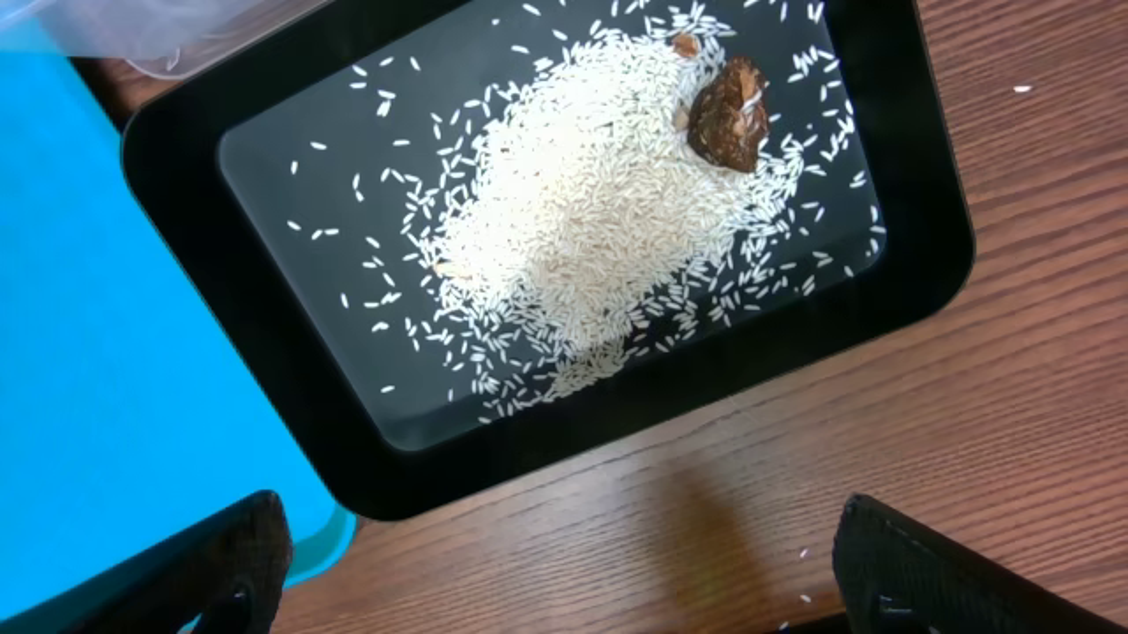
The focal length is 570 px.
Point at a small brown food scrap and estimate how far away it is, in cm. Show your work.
Pixel: (727, 113)
Opposite edges: (714, 164), (750, 61)
Size in the image = √((750 − 714)² + (164 − 61)²) = 109 px
True size ≈ 4.0 cm
Depth = focal length × true size ÷ size in the image = 570 × 4.0 ÷ 109 = 20.9 cm
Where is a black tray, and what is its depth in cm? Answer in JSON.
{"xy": [385, 481], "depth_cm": 26.3}
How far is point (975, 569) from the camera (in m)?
0.067
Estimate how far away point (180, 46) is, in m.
0.218
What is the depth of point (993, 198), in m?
0.237
